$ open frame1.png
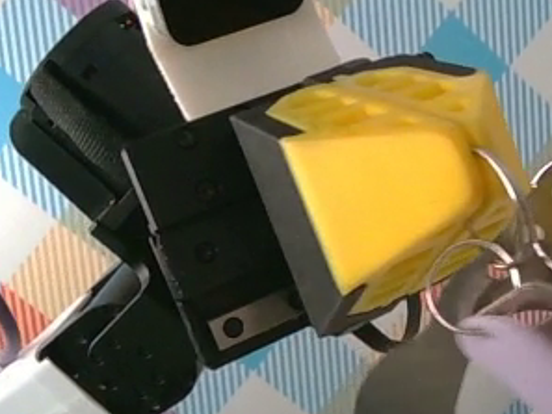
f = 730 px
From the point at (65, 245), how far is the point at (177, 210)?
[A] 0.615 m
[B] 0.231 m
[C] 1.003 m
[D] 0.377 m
[A]

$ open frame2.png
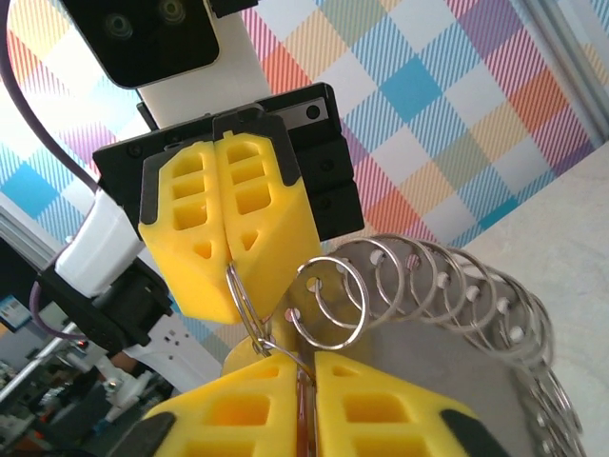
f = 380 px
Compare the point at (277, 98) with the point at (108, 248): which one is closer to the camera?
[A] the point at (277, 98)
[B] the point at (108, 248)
[A]

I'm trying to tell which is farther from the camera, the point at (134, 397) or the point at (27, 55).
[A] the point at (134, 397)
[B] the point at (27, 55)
[A]

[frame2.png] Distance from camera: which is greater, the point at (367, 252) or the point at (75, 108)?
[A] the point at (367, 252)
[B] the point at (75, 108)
[B]

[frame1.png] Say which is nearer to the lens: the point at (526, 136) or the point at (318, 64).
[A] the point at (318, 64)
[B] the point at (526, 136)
[A]

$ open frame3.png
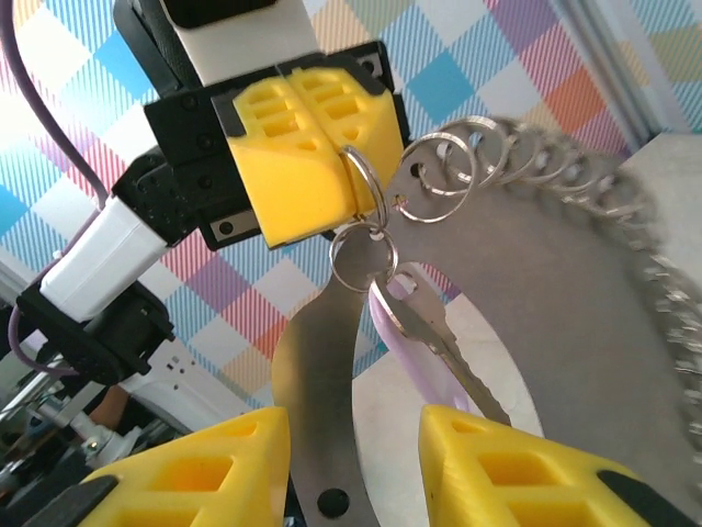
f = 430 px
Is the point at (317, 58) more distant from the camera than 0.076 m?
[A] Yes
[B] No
[A]

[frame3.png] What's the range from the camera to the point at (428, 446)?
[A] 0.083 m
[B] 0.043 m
[A]

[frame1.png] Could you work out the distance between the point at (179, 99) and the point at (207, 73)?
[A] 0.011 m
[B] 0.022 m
[A]

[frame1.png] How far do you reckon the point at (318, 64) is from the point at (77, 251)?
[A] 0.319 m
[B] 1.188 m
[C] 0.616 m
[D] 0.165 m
[C]

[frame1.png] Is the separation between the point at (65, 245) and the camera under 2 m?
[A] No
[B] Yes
[B]

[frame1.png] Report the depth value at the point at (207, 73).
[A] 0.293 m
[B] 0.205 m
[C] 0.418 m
[B]

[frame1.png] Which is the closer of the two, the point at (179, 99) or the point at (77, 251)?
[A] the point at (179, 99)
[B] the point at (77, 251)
[A]

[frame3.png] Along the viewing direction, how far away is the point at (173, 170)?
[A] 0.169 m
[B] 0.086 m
[A]

